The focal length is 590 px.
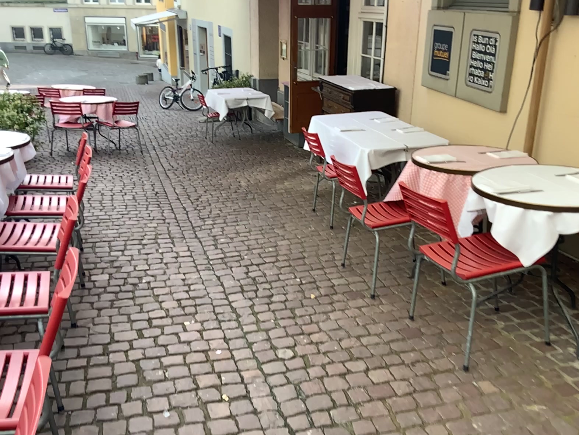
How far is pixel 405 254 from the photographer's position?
4.03 m

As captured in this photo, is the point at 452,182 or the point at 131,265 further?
the point at 131,265

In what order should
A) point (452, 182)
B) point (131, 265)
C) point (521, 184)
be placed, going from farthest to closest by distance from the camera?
point (131, 265), point (452, 182), point (521, 184)

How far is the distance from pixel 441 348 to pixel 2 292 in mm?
1952

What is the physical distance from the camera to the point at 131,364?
266cm

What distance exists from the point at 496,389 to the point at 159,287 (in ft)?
6.59

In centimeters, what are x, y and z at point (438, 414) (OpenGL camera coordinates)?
(57, -76, -228)

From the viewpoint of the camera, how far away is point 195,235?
4540 millimetres

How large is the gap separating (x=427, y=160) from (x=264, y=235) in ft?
5.11

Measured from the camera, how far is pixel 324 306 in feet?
10.7

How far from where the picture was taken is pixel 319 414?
2309 mm

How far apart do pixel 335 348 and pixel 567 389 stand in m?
1.00

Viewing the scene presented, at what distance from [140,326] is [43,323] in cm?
49

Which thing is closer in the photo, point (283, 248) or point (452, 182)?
point (452, 182)

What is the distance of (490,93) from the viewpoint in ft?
15.3

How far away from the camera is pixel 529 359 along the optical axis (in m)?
2.64

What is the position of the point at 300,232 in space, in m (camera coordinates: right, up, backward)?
(0.08, -0.11, -4.56)

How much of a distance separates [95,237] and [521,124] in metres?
3.25

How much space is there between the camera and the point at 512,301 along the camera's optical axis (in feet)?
10.6

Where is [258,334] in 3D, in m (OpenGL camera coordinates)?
(-0.15, -0.59, -2.97)

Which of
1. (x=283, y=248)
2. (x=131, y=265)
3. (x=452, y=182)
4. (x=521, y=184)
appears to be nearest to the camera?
(x=521, y=184)

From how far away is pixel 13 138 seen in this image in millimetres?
4136
